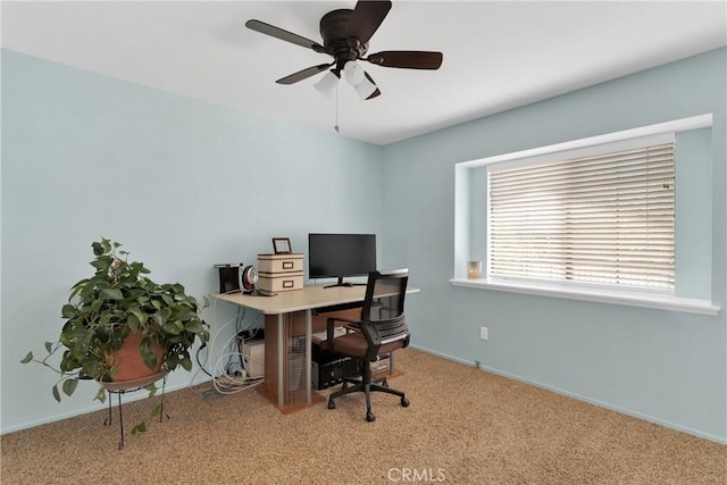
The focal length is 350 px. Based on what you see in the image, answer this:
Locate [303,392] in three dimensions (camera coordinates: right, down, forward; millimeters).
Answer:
(-458, 1153, 2668)

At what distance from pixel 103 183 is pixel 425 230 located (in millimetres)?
2958

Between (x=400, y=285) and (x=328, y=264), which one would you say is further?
(x=328, y=264)

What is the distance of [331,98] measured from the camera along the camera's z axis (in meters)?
2.89

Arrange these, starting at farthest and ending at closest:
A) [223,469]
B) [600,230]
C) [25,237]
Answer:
[600,230] > [25,237] > [223,469]

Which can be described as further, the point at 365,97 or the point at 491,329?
the point at 491,329

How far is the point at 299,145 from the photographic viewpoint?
3.63 meters

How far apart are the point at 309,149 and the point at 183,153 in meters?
1.27

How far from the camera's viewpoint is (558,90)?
2730 mm

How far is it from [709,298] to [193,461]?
343 centimetres

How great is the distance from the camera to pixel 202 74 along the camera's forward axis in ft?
8.20

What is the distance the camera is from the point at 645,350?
244 centimetres

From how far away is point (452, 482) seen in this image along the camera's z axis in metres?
1.80

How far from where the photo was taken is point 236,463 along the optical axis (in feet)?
6.34

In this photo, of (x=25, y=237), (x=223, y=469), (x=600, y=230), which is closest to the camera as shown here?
(x=223, y=469)

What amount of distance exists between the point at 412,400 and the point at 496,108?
2.60 m

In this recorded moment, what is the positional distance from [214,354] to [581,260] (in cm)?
330

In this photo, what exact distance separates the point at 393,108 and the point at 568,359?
259 centimetres

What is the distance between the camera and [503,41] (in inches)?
81.4

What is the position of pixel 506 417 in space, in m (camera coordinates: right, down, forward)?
(1.01, 1.23, 2.45)

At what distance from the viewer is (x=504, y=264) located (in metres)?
3.56

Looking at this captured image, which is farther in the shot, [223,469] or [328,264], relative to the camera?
[328,264]

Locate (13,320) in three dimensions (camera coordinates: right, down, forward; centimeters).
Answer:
(-224, 50, 222)
